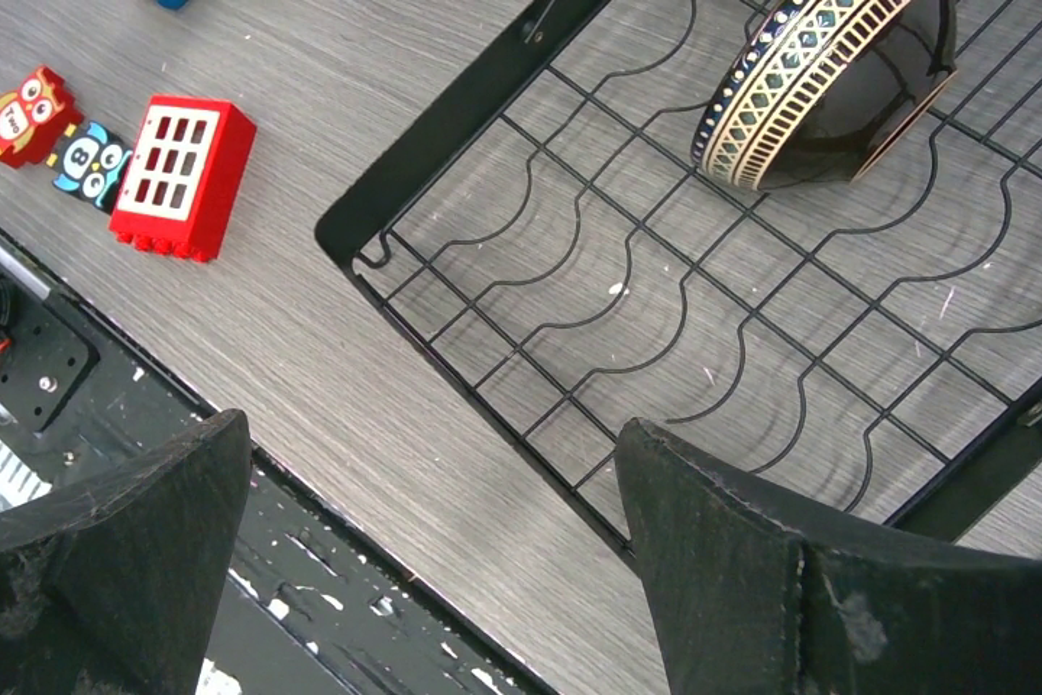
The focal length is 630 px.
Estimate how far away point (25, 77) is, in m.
0.49
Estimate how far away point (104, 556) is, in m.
0.09
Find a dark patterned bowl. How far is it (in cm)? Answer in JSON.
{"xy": [841, 71], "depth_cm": 22.6}
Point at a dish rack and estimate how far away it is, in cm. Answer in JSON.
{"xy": [824, 325], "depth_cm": 29.9}
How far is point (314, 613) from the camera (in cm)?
35.1
